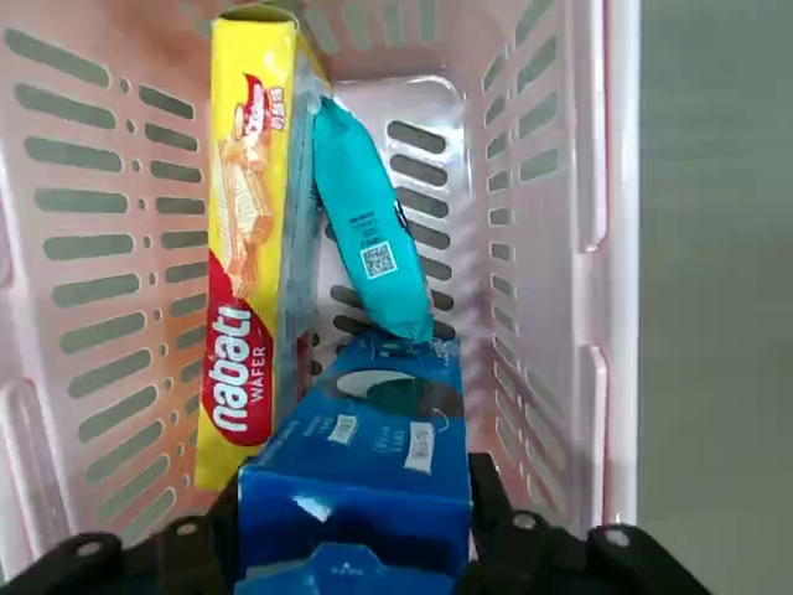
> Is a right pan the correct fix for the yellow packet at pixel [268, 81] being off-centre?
no
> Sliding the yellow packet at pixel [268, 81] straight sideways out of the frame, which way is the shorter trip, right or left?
left
